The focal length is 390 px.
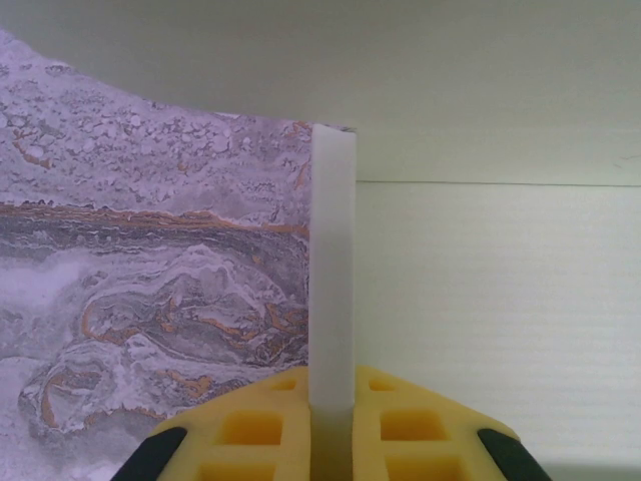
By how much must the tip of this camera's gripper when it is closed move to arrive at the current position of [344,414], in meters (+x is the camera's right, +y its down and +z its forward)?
(0.002, -0.004, -0.024)

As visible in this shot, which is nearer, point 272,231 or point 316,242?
point 316,242

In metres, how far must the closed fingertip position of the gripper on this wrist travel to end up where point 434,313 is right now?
0.038

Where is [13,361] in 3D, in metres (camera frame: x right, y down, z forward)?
(-0.092, 0.035, 0.114)

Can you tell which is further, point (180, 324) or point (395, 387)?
point (180, 324)

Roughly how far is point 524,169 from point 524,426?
70 millimetres

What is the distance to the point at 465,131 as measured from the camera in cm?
7.9

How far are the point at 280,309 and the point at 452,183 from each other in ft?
0.203

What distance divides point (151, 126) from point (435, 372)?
0.111 meters

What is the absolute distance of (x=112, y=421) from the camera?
11.2cm

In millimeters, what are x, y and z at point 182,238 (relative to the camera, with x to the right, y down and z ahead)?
(-42, -1, 116)

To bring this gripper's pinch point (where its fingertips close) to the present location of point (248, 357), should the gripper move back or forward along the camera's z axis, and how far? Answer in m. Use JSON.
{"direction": "forward", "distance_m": 0.020}

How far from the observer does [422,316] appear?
11.1 cm

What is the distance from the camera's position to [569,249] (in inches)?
4.42

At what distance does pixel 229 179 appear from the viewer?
0.386 feet

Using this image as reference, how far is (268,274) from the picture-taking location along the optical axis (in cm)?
11.5

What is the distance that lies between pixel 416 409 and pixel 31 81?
0.144 m

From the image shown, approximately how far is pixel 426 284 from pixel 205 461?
0.075 m

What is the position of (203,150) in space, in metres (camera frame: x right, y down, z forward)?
(-0.037, -0.027, 0.119)

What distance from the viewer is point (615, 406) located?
0.354 ft

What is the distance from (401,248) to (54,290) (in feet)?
0.339

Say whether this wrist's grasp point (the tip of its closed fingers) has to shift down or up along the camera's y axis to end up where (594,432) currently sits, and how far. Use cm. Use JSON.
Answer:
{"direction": "down", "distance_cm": 1.8}

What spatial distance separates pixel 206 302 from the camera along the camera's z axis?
0.115 m

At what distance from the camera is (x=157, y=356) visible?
0.373 ft

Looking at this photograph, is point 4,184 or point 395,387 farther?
point 4,184
